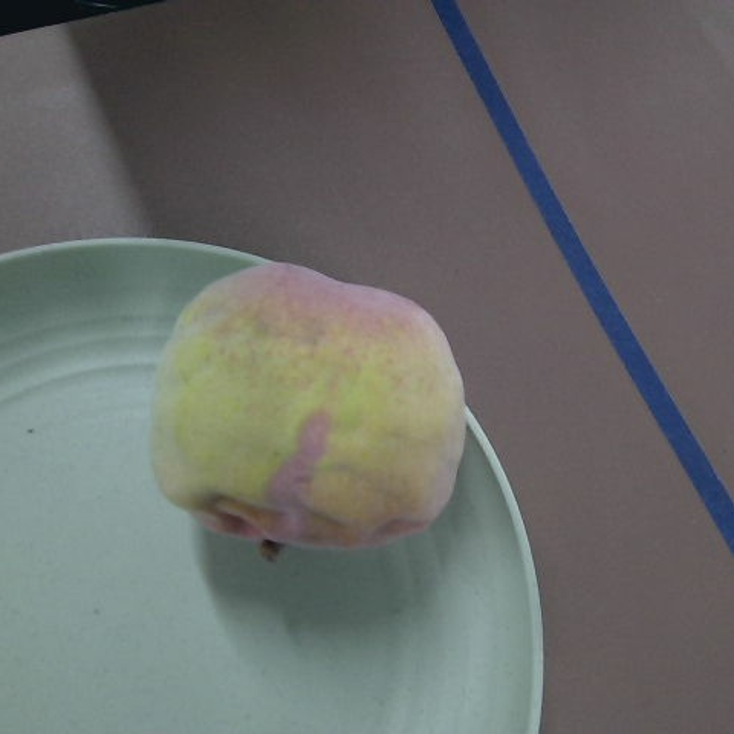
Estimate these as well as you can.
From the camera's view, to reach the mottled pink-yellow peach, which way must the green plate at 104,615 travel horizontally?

Right.

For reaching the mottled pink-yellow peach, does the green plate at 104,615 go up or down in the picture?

Up.

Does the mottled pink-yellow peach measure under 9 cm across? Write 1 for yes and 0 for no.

1

